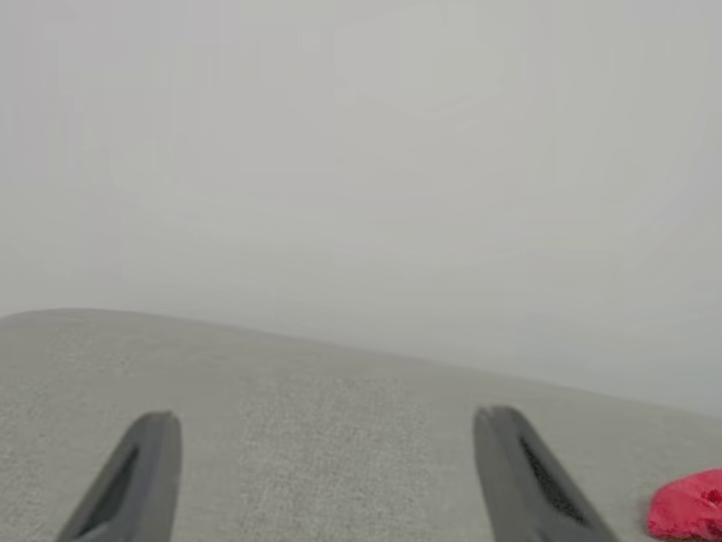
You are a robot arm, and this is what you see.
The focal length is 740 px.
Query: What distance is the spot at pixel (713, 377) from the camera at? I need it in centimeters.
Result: From the viewpoint of this photo, the spot at pixel (713, 377) is 65.0 cm away.
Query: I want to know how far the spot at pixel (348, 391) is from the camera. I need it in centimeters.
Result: The range from the camera to the spot at pixel (348, 391) is 43.4 cm.
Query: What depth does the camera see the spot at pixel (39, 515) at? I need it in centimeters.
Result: Judging by eye, the spot at pixel (39, 515) is 31.0 cm from the camera.
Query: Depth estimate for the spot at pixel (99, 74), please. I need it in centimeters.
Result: The distance between the lens and the spot at pixel (99, 74) is 58.5 cm.
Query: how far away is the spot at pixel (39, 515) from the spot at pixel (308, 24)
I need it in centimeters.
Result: From the spot at pixel (308, 24) to the spot at pixel (39, 515) it is 40.0 cm.
